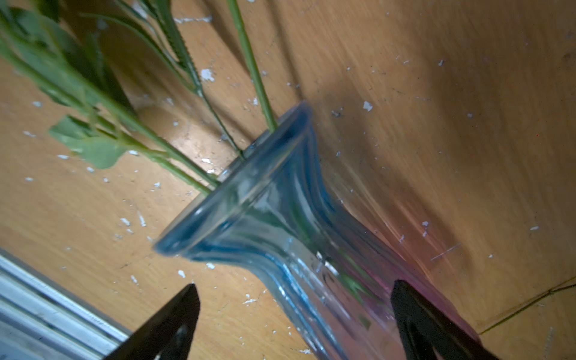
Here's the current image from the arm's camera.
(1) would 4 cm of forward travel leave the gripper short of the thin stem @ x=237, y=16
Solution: Yes.
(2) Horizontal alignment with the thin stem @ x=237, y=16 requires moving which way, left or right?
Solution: Left.
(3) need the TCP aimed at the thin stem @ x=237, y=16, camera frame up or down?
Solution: Up.
